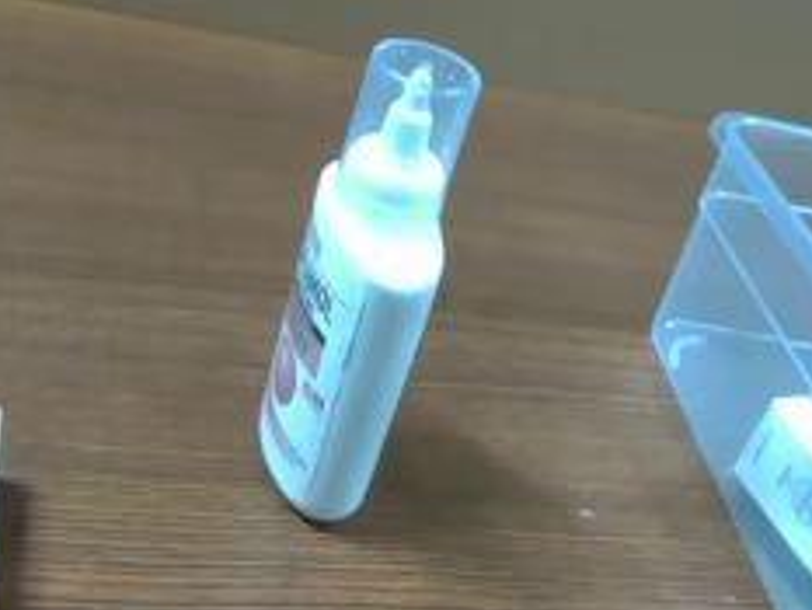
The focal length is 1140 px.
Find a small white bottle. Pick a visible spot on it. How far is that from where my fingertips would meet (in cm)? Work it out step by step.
Where the fingertips would meet: pixel (394, 581), depth ≈ 9.5 cm
Small white bottle: pixel (374, 252), depth ≈ 28.8 cm
Forward = object depth − fingertip depth = 28.8 − 9.5 = 19.3 cm
Right of the fingertips ≈ -0.7 cm
Down from the fingertips ≈ -1.5 cm
Distance = √(forward² + right² + down²) = √(19.3² + (-0.7)² + (-1.5)²) = 19.4 cm
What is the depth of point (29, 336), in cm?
36.6
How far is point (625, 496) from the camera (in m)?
0.38
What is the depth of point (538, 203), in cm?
54.2
